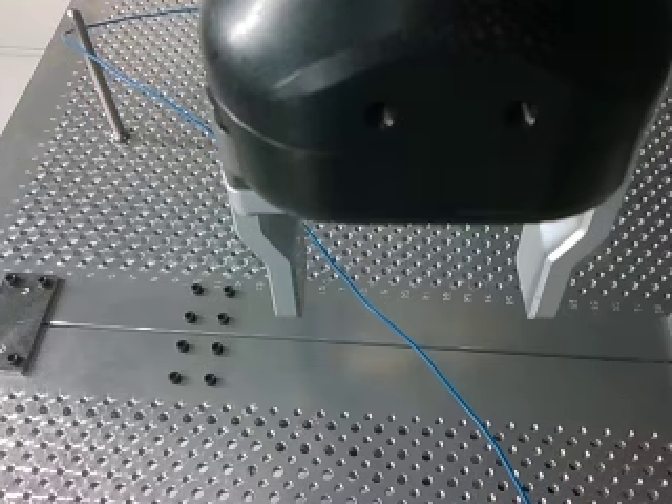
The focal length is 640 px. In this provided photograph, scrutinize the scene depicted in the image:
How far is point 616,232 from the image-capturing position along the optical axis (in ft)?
2.110

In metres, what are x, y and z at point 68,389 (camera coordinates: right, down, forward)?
(-0.227, 0.117, 0.553)

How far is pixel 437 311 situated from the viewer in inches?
23.31

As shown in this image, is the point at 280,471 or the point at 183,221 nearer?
the point at 280,471

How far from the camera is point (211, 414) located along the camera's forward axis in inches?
21.15

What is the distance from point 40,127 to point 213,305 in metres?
0.317

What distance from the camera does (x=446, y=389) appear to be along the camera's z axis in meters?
0.547

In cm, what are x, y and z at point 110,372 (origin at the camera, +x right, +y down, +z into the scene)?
(-19.5, 10.5, 56.1)

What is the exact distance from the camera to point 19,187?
684 mm

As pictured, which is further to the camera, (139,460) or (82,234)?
(82,234)

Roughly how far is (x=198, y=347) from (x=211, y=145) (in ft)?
0.824

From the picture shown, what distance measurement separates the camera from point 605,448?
1.685 ft

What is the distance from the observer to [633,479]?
0.499 m

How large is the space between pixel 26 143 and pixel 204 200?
217 millimetres

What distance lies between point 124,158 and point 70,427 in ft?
0.990

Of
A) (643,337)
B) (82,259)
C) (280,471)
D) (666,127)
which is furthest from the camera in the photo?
(666,127)

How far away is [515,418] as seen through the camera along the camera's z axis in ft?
1.738

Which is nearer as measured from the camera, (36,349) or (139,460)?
(139,460)

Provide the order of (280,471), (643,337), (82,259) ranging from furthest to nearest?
(82,259) > (643,337) > (280,471)

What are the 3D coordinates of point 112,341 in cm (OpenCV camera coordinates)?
(-19.9, 8.0, 57.9)

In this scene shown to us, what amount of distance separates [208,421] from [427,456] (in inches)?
7.21

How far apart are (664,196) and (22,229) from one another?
66.3 cm

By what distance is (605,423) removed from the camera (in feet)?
1.727
